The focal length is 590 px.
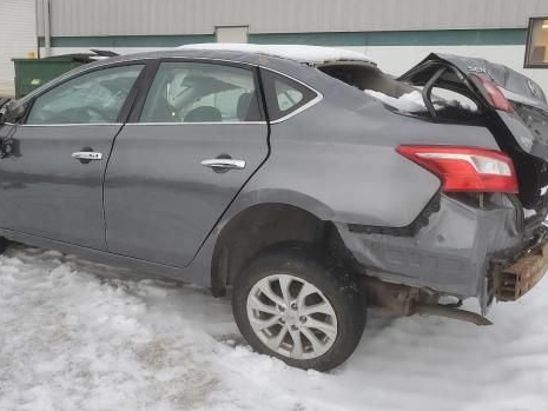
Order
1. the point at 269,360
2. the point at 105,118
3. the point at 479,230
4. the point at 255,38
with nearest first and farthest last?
1. the point at 479,230
2. the point at 269,360
3. the point at 105,118
4. the point at 255,38

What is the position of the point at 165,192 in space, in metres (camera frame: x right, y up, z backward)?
(-0.61, 0.07, -3.29)

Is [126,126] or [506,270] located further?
[126,126]

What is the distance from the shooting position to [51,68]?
11.1 meters

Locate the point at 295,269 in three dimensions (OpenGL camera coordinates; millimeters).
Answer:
(103, -314, -2919)

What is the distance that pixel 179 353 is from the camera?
125 inches

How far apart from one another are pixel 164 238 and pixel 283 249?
0.75 meters

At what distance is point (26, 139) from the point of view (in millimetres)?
3889

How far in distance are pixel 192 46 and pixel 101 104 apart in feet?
2.24

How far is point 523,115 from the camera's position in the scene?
290 centimetres

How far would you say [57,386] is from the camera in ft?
9.22

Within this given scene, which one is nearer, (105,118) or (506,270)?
(506,270)

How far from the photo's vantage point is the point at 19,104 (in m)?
4.04

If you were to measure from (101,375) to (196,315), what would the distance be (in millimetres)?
841

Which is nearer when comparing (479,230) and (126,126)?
(479,230)

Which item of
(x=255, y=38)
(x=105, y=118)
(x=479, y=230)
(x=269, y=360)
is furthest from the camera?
(x=255, y=38)

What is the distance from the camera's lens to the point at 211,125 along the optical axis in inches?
127

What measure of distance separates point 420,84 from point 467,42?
378 inches

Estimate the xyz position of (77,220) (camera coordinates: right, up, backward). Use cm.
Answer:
(-124, -10, -367)

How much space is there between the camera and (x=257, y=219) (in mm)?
3146

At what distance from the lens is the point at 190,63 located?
11.3 feet

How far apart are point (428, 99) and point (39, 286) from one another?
2.79m

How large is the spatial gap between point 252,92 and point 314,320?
48.9 inches
